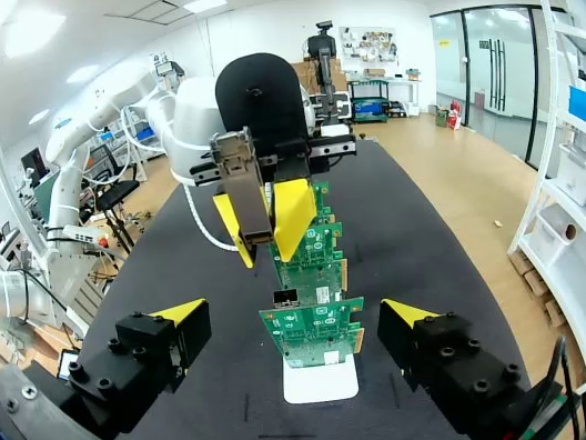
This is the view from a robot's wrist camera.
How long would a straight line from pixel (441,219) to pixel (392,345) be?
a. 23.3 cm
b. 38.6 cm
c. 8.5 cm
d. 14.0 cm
b
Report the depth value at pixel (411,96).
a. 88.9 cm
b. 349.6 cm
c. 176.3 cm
b
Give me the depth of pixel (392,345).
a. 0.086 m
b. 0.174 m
a
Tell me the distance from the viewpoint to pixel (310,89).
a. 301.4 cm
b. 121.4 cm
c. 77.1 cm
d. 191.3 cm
a
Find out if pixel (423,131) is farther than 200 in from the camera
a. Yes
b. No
b
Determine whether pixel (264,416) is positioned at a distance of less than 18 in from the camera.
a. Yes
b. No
a
